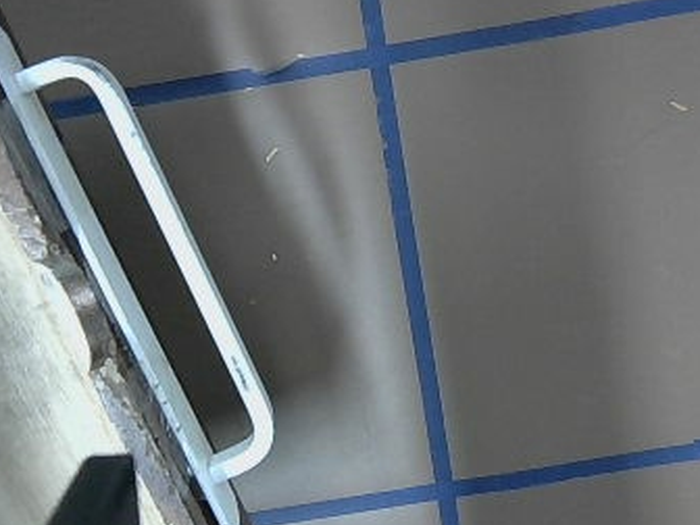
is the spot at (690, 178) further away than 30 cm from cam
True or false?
true

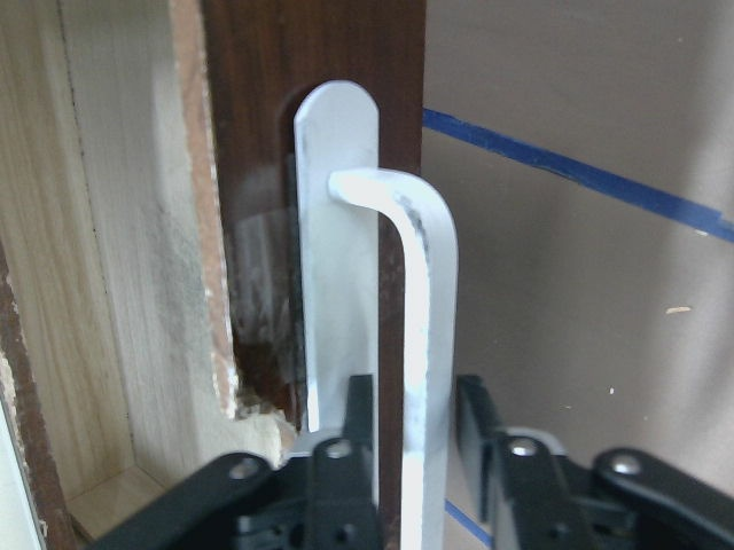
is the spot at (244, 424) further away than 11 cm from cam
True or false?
true

